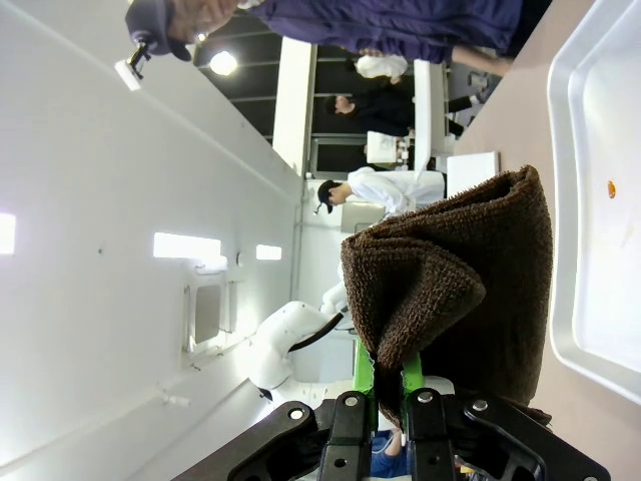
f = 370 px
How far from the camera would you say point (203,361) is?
3145 mm
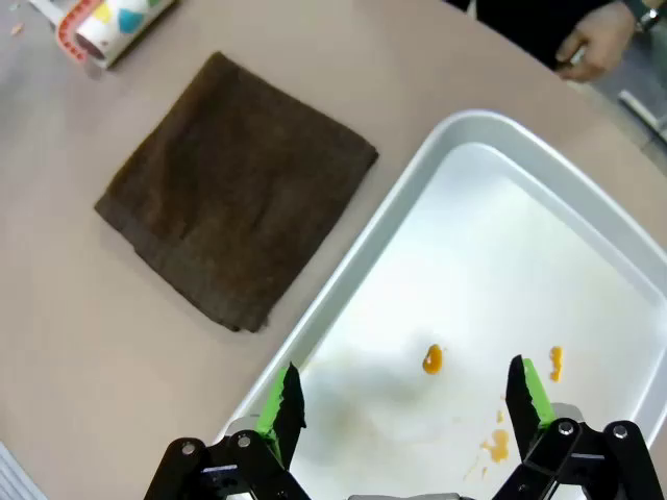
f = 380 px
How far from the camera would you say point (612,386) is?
230 mm
